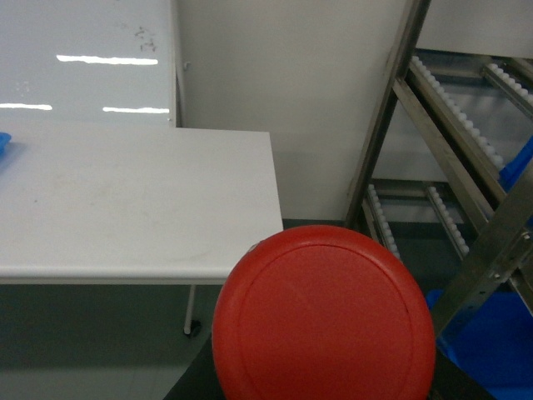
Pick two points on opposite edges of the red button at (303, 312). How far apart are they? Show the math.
Real span ≈ 4.2 cm
Opposite edges: (214, 312), (429, 312)
Apparent span = 429 - 214 = 215 px
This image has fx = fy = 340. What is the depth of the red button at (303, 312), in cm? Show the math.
Distance = focal length · real span / apparent span = 340 · 4.2 / 215 = 6.6 cm
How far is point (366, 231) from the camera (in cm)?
130.1
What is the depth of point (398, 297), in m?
0.065
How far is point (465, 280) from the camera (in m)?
0.666
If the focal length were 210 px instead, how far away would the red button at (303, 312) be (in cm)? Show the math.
Distance = focal length · real span / apparent span = 210 · 4.2 / 215 = 4.1 cm
